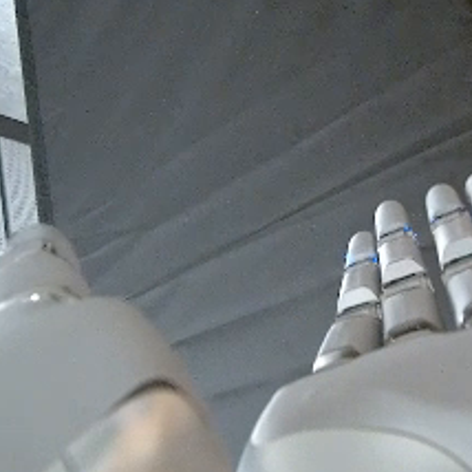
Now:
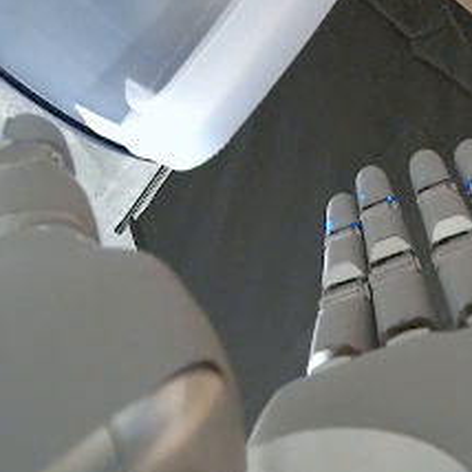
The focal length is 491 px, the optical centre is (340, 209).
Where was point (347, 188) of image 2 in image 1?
[274, 4]
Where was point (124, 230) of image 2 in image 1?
out of view
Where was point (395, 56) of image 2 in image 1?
out of view
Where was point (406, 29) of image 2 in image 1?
out of view
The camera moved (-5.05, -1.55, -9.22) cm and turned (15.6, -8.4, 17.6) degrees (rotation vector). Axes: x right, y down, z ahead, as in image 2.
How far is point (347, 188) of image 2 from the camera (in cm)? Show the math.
In image 1: (274, 4)
Lens distortion: small, but non-square pixels can throw off triangulation
Depth by eye ≈ 88.5 cm
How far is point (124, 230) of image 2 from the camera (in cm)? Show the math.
In image 1: out of view, so can't triangulate
Depth by eye ≈ 132.2 cm
